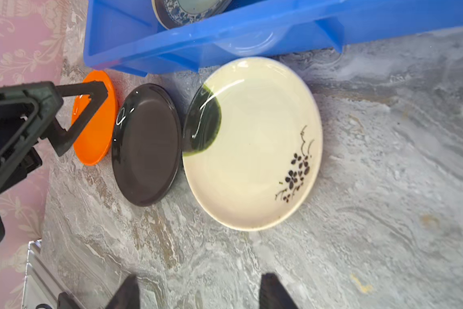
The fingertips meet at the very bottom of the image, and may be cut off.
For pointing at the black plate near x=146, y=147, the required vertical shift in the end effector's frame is down.
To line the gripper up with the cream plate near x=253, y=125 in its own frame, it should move 55 mm to the right and 23 mm down.
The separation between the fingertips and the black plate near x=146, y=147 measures 280 mm.
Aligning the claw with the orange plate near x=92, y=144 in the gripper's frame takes 179 mm to the left and 130 mm down.
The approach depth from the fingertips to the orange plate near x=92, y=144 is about 341 mm.
